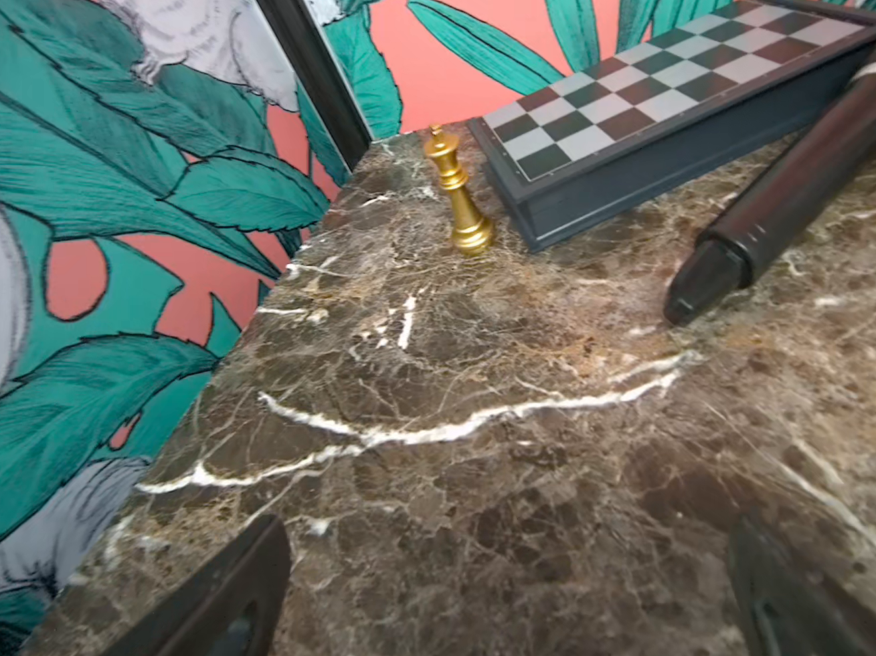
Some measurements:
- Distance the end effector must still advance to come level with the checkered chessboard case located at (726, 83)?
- 23.3 cm
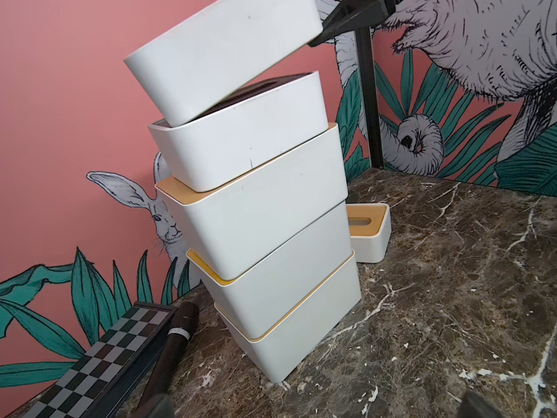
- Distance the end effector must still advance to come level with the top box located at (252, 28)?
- 25.4 cm
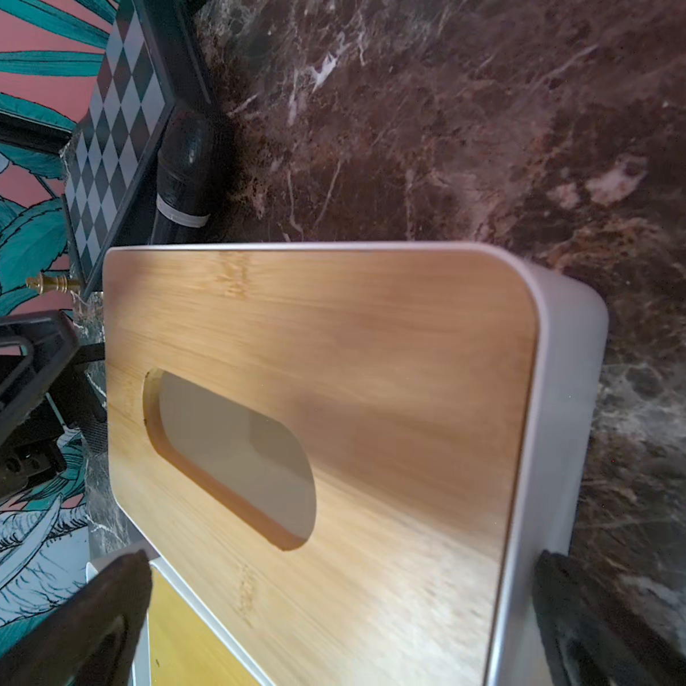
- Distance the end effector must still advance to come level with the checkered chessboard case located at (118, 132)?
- 28.8 cm
